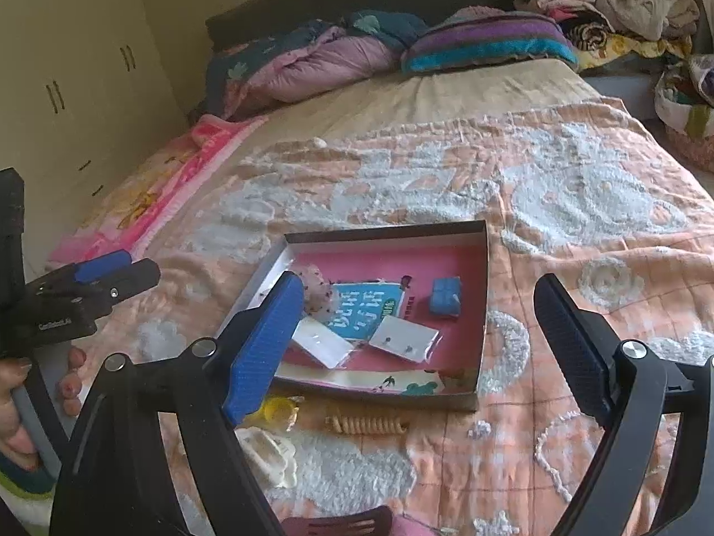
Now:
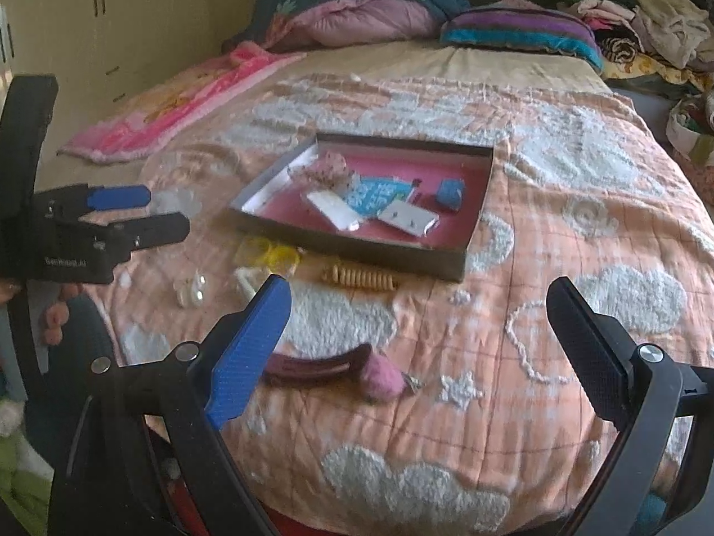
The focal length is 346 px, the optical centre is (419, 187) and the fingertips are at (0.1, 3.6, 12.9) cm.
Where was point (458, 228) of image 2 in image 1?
[464, 340]
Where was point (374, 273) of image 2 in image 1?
[379, 418]
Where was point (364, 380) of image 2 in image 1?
out of view
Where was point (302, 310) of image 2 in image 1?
[313, 464]
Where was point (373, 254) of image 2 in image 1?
[374, 399]
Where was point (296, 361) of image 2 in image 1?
[321, 522]
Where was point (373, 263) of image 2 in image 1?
[376, 405]
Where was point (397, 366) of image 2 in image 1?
[424, 519]
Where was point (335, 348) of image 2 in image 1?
[357, 503]
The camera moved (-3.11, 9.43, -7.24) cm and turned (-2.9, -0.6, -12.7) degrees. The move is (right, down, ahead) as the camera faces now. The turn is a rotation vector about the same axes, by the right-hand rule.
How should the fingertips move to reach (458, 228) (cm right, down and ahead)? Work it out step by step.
Same point in image 1: (464, 340)
Lens distortion: too large to triangulate
Estimated depth: about 39.5 cm
Right of the camera = (x - centre x) * depth / focal length = (458 - 419) * 39.5 / 346 = 4.5 cm
Down from the camera = (y - centre y) * depth / focal length = (228 - 187) * 39.5 / 346 = 4.7 cm
Offset = (right, down, depth) - fingertips = (4.5, 4.7, 39.5) - (0.1, 3.6, 12.9) = (4.4, 1.1, 26.6) cm
Would the fingertips close on that exact spot? no
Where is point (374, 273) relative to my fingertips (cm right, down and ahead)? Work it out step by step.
Same point in image 1: (379, 418)
Lens distortion: too large to triangulate
Estimated depth: about 33.6 cm
Right of the camera: about -4.5 cm
Down from the camera: about 8.6 cm
Offset = (right, down, depth) - fingertips = (-4.5, 8.6, 33.6) - (0.1, 3.6, 12.9) = (-4.6, 5.0, 20.7) cm
Would the fingertips close on that exact spot? no
